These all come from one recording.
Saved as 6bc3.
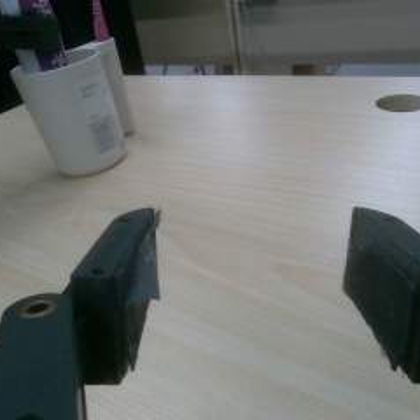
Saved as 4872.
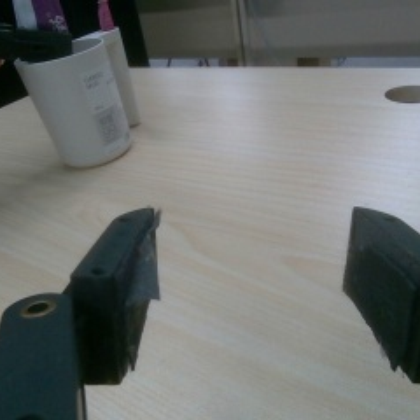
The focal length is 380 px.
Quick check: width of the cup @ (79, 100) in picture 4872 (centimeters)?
6.9cm.
